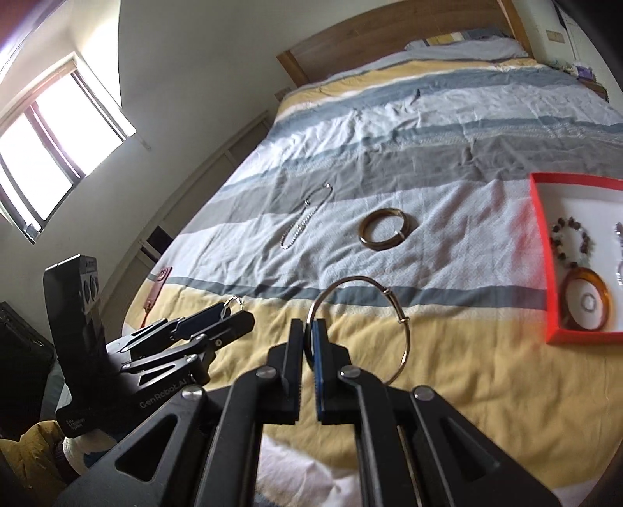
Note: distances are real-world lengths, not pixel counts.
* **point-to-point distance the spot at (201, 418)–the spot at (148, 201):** 1532 mm
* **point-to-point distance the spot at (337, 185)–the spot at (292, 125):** 844 mm
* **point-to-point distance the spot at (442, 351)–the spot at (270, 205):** 472 mm
